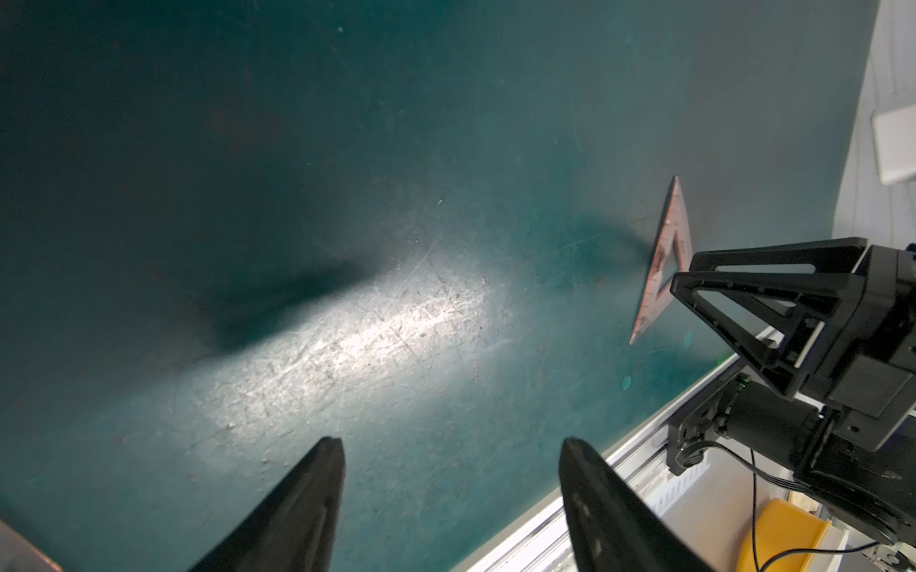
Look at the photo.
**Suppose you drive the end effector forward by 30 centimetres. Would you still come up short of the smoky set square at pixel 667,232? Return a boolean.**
false

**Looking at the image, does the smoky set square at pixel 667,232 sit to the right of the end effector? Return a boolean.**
true

